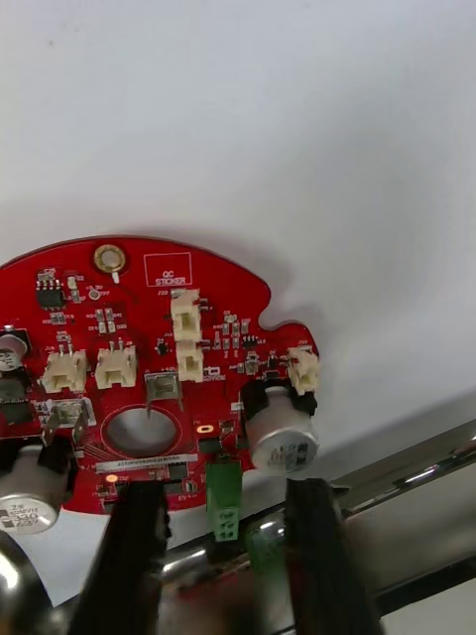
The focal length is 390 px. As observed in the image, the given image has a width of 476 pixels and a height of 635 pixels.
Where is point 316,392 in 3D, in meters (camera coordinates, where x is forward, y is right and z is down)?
(0.115, 0.026, 0.025)

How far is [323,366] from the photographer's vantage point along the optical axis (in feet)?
0.37

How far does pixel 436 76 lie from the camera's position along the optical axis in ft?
0.30

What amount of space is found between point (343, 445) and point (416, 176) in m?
0.08

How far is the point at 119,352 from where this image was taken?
89mm

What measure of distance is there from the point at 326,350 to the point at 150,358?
0.05 m

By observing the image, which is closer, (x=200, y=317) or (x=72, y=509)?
(x=200, y=317)

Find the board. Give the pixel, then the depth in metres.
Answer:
(150, 377), 0.096 metres

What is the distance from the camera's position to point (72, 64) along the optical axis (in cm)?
8.0

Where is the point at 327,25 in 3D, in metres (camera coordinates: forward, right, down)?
(0.085, 0.022, -0.062)

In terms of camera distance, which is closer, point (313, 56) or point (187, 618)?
point (313, 56)

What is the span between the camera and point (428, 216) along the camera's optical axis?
0.10 meters

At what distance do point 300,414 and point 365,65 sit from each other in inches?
3.29

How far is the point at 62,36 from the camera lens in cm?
7.9

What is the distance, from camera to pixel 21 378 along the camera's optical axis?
0.09m

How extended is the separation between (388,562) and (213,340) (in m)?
0.08

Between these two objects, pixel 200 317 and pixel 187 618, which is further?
pixel 187 618

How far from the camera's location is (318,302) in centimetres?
10.6
